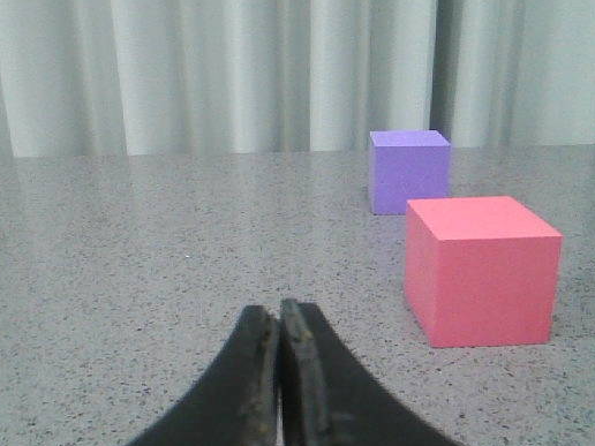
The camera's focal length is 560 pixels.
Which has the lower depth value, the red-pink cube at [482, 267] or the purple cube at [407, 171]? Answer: The red-pink cube
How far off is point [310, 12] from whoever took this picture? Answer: Approx. 65.3 centimetres
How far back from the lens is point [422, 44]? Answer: Approx. 66.3 centimetres
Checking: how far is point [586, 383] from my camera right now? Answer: Approx. 26.7 centimetres
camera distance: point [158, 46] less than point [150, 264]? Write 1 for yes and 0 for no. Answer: 0
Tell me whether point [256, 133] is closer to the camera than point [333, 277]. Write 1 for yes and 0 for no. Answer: 0
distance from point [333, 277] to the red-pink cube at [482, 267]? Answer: Approx. 11.4 centimetres
